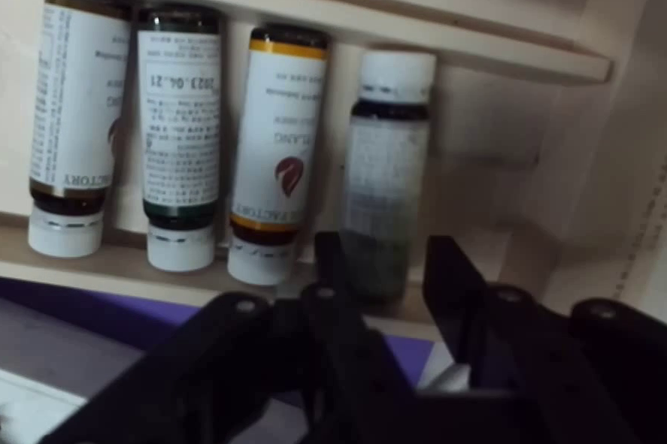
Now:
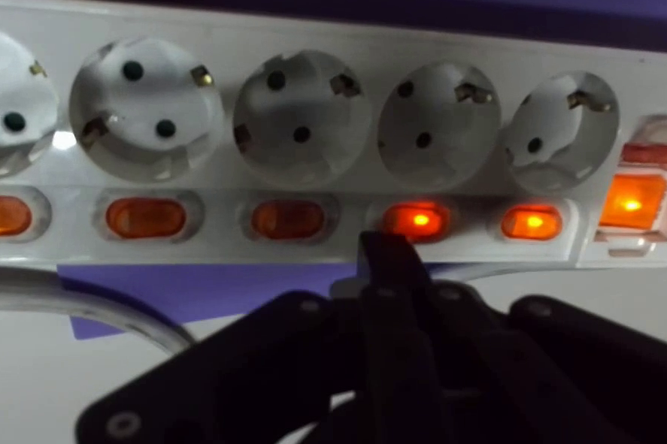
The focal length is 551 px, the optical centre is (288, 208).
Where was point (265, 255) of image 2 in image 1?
out of view
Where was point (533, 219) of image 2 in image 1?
out of view
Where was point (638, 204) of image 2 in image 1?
out of view
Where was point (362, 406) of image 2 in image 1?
on the gripper
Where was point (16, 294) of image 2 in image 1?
out of view
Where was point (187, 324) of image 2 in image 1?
out of view
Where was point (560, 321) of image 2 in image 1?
on the gripper
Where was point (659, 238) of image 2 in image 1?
out of view
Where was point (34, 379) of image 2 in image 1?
out of view
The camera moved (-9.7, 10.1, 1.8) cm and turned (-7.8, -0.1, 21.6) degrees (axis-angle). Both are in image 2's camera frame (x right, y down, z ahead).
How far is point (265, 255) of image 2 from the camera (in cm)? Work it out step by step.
Same point in image 1: out of view, so can't triangulate
Depth ≈ 17.1 cm
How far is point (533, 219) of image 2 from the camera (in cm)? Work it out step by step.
Same point in image 1: out of view, so can't triangulate
Depth ≈ 18.4 cm
